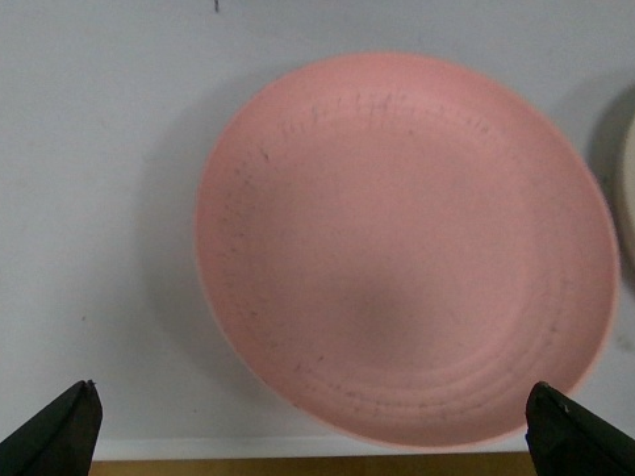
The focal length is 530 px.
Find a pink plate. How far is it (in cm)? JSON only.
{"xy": [408, 247], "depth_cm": 29.8}
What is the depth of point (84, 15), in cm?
34.9
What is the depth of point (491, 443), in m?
0.240
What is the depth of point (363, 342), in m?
0.278
